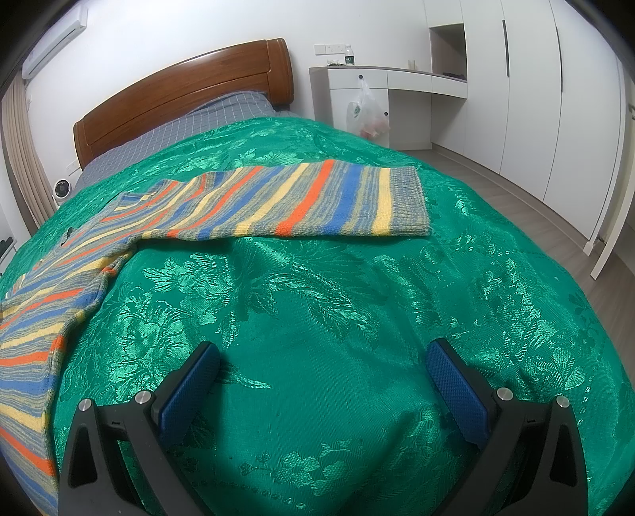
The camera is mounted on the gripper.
Input: Checking: how far is the point at [505, 167] from my camera right now? I need it in cm.
Output: 127.3 centimeters
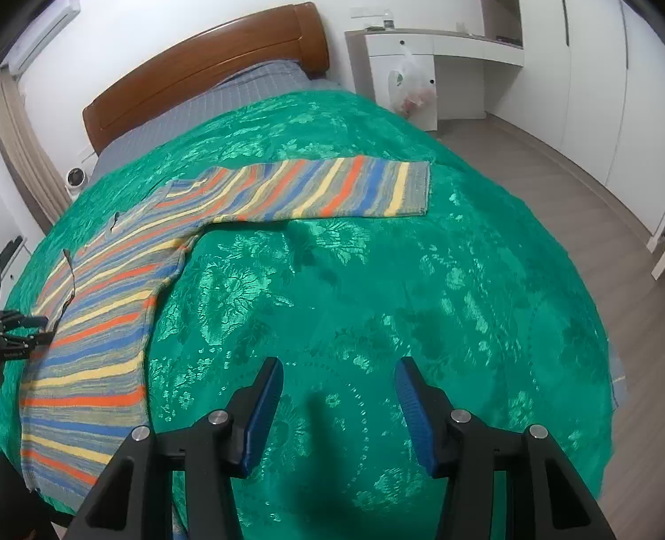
Input: Checking: how far is the point at [431, 107] from my camera right now? I need it in cm.
Output: 138.4 centimeters
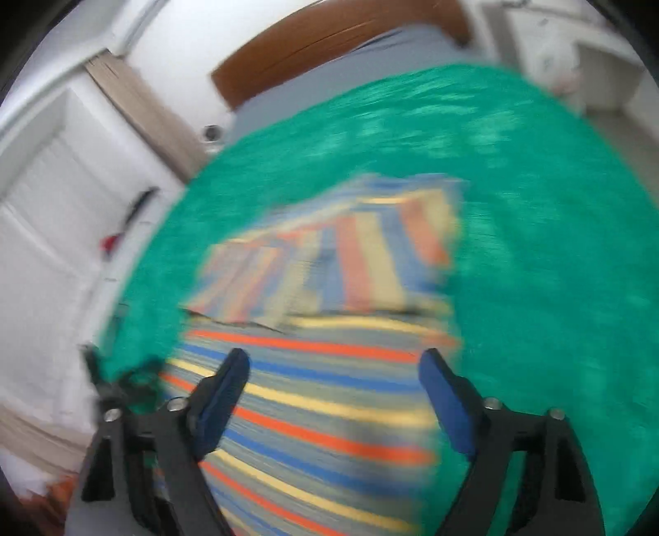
Input: Checking: how far is the point at [496, 288] from my camera right now? I need it in cm.
Output: 17.2 centimeters
